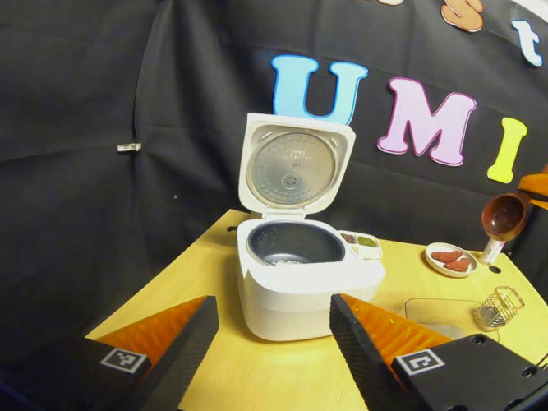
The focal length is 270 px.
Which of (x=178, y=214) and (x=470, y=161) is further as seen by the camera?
(x=178, y=214)

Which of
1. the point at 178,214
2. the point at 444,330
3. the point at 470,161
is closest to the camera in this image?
the point at 444,330

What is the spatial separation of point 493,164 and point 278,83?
91.7 cm

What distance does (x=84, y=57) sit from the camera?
0.502 metres

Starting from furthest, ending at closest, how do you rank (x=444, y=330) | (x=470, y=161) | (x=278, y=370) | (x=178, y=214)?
(x=178, y=214), (x=470, y=161), (x=444, y=330), (x=278, y=370)

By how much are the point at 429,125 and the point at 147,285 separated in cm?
99.8

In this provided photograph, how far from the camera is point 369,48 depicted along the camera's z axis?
0.693 metres

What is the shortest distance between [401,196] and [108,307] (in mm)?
1281

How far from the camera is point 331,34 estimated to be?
27.34 inches

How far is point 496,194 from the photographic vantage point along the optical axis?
2.658 feet

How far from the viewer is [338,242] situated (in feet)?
1.768

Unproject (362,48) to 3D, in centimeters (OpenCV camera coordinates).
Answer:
(30.4, -58.8, 69.9)

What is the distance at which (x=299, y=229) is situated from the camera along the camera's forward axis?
597 mm

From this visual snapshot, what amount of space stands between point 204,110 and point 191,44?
297 mm

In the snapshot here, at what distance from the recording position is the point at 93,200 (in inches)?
29.35

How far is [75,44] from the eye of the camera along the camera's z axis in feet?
1.461

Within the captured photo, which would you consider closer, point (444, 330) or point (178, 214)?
point (444, 330)

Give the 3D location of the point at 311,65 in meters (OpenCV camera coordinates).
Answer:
(0.129, -0.526, 0.753)

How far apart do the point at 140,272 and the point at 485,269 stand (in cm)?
140.0

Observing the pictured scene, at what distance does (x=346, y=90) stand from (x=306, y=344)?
0.823m

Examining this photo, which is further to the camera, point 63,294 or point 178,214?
point 178,214

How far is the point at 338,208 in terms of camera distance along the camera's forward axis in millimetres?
940

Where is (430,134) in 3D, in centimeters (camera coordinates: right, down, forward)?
(55.5, -26.9, 77.4)
